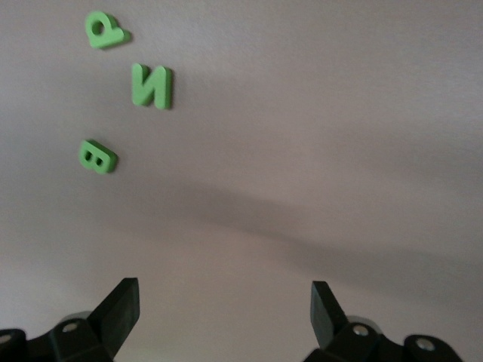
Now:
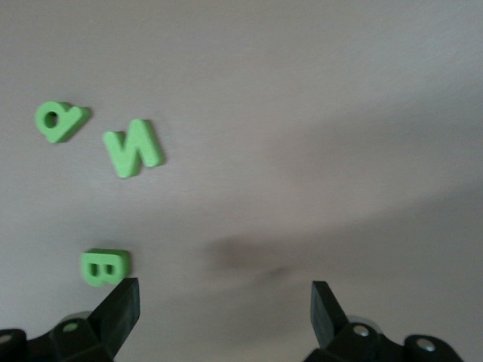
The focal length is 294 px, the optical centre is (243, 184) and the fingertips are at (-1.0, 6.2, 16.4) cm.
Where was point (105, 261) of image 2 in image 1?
[98, 154]
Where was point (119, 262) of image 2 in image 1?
[108, 161]
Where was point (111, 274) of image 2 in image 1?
[99, 166]
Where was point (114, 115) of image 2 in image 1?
[147, 50]
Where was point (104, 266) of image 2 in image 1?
[96, 157]
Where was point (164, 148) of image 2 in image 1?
[174, 98]
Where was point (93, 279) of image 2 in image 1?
[85, 162]
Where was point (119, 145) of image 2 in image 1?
[141, 79]
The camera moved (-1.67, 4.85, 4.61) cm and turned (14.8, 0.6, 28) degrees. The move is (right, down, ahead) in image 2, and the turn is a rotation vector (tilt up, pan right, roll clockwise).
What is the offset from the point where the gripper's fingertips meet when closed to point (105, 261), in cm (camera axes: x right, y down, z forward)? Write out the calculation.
Same point in image 1: (98, 154)
Lens distortion: small
Without the rotation = (98, 154) rotated by (-14.8, -0.6, -28) degrees = (110, 304)
Shift in y = 304 - 261 = 43 px
Pixels from centre = 304 - 184 = 120 px
Depth = (focal length × move down - pixels from centre × move ahead) / shift = (294 × 4.85 - 120 × 4.61) / 43 = (1425.9 - 553.2) / 43 = 872.7 / 43 = 20.3 cm
Right of the camera = (x - centre x) × depth / focal length = (105 - 243) × 20.3 / 294 = -9.5 cm
Down from the camera = (y - centre y) × depth / focal length = (261 - 184) × 20.3 / 294 = 5.3 cm
Offset = (right, down, depth) - fingertips = (-9.5, 5.3, 20.3) - (-1.0, 6.2, 16.4) = (-8.5, -0.9, 3.9) cm
Between the fingers? no
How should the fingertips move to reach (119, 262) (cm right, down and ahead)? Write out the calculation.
Same point in image 1: (108, 161)
Lens distortion: small
Without the rotation = (108, 161) rotated by (-14.8, -0.6, -28) degrees = (123, 305)
Shift in y = 305 - 262 = 43 px
Pixels from centre = 305 - 184 = 121 px
Depth = (focal length × move down - pixels from centre × move ahead) / shift = (294 × 4.85 - 121 × 4.61) / 43 = (1425.9 - 557.81) / 43 = 868.09 / 43 = 20.2 cm
Right of the camera = (x - centre x) × depth / focal length = (119 - 243) × 20.2 / 294 = -8.5 cm
Down from the camera = (y - centre y) × depth / focal length = (262 - 184) × 20.2 / 294 = 5.4 cm
Offset = (right, down, depth) - fingertips = (-8.5, 5.4, 20.2) - (-1.0, 6.2, 16.4) = (-7.5, -0.8, 3.8) cm
Between the fingers? no
